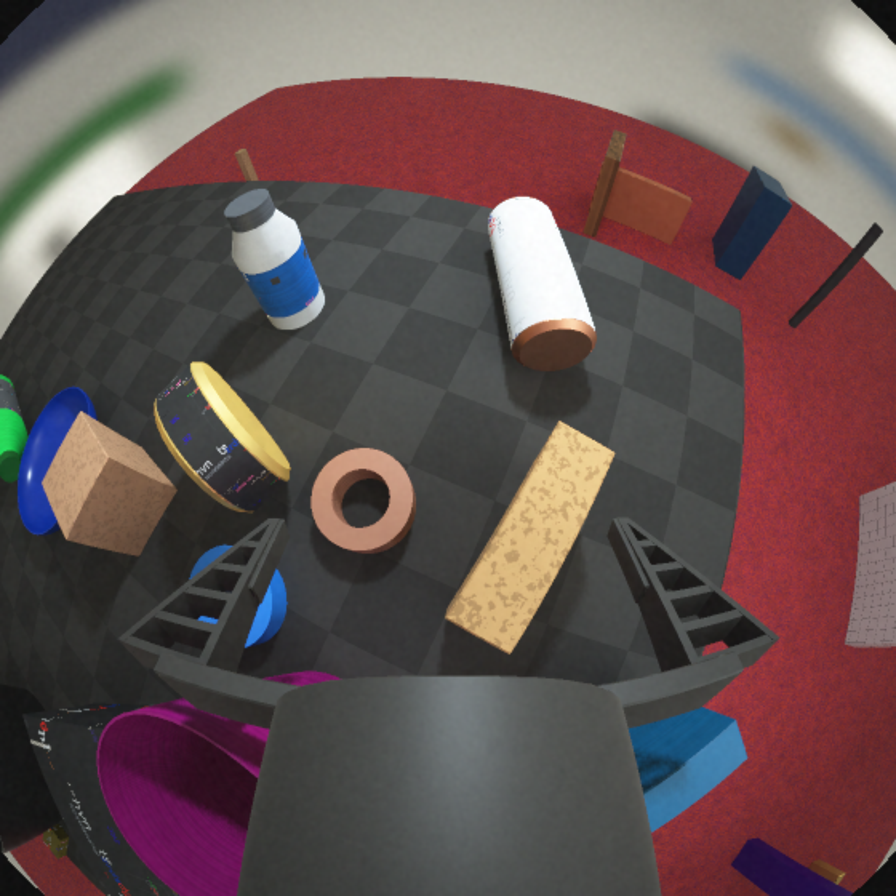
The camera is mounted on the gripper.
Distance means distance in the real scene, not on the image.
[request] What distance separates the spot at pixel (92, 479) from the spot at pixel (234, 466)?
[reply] 11cm
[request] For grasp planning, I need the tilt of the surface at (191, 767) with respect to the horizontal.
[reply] 86°
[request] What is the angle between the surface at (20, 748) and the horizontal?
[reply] 82°
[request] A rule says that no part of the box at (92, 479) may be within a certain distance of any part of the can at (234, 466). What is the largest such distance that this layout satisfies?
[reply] 4cm
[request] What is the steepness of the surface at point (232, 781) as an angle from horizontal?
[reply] 85°
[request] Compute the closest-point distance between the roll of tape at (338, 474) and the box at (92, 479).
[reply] 11cm
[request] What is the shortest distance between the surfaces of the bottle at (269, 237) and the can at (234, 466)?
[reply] 7cm
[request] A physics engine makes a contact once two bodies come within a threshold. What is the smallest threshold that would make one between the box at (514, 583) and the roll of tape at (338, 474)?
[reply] 4cm
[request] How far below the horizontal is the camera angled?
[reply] 70°
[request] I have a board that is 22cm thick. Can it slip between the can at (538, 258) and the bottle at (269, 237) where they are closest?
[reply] no
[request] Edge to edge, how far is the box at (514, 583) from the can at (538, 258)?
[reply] 6cm
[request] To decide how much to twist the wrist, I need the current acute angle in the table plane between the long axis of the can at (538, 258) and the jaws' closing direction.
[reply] 87°
